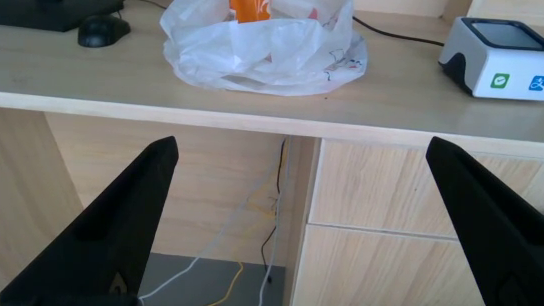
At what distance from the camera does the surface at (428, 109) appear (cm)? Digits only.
36.5
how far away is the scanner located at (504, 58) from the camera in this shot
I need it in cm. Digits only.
36.7
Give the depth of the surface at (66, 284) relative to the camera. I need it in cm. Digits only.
6.8
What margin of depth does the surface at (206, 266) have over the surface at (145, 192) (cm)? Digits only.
114.1
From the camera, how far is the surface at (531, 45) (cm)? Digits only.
38.6
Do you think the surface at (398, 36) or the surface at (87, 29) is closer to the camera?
surface at (87, 29)
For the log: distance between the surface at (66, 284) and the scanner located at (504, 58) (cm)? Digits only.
44.8
